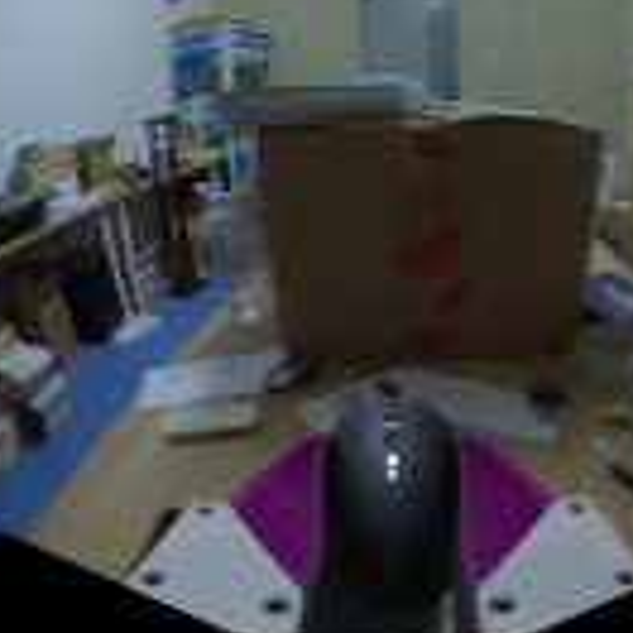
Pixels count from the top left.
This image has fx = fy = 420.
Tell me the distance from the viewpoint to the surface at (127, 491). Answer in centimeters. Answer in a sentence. From where the picture was taken, the surface at (127, 491) is about 38.9 cm away.
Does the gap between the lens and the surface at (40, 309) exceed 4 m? Nope.
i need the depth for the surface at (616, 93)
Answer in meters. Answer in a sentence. The surface at (616, 93) appears at a camera distance of 2.522 m.
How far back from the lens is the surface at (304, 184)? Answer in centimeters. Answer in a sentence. The distance between the lens and the surface at (304, 184) is 45.4 cm.
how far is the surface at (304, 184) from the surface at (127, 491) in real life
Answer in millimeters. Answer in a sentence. The straight-line distance between the surface at (127, 491) and the surface at (304, 184) is 394 mm.
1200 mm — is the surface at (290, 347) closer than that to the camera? Yep.
